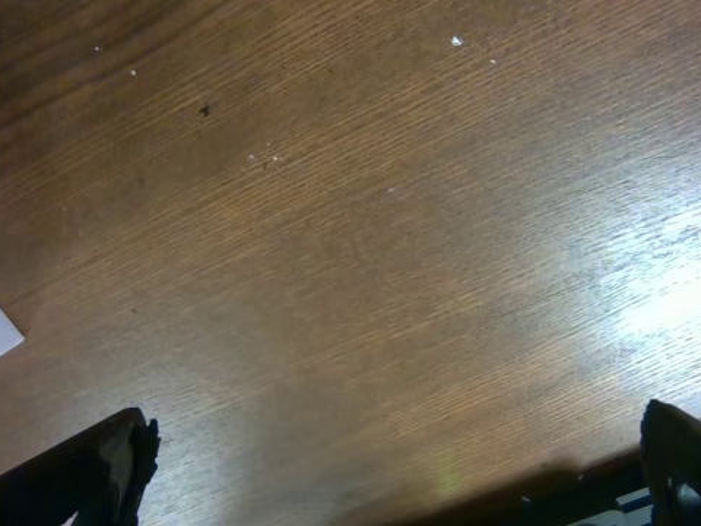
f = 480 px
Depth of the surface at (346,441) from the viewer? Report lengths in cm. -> Depth: 28.4 cm.
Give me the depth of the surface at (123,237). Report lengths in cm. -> Somewhere near 25.5 cm.
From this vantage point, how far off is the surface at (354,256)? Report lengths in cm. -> Its depth is about 24.8 cm.
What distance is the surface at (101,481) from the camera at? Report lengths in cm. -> Somewhere near 8.3 cm.
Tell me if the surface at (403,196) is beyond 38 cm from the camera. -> nope
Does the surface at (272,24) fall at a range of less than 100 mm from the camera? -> nope
